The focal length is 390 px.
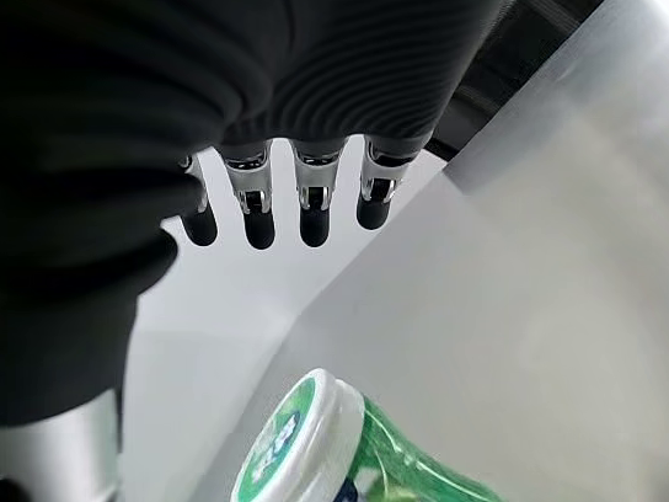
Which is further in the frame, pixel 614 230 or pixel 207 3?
pixel 614 230

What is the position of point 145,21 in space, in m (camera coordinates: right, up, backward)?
(-0.021, 0.026, -0.044)

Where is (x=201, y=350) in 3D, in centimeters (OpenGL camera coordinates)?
(-26.9, -19.9, -75.3)

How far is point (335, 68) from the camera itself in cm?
6.7

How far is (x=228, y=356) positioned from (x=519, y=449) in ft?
2.23

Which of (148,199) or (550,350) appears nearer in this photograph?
(148,199)

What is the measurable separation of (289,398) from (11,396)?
67 mm

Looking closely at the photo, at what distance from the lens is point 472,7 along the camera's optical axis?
0.192 ft

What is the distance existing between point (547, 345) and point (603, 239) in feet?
0.22

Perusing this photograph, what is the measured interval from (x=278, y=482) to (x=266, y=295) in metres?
0.79

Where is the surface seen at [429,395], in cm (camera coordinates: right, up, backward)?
(6.2, -9.6, -25.7)

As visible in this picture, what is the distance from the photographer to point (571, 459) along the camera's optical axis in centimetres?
14.9

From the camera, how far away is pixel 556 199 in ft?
0.96

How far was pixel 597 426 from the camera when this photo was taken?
15.0 centimetres

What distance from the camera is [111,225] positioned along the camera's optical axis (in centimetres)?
5.1

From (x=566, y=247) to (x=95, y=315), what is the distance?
0.843 feet

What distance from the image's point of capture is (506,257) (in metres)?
0.30

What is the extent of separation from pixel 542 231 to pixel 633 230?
0.07m

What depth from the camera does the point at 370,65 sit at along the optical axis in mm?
68

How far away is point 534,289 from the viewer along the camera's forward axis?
241 millimetres

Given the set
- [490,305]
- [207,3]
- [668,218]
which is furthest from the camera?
[490,305]

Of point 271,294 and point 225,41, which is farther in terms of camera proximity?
point 271,294

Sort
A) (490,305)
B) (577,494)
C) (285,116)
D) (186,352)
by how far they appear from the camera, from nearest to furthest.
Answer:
(285,116)
(577,494)
(490,305)
(186,352)
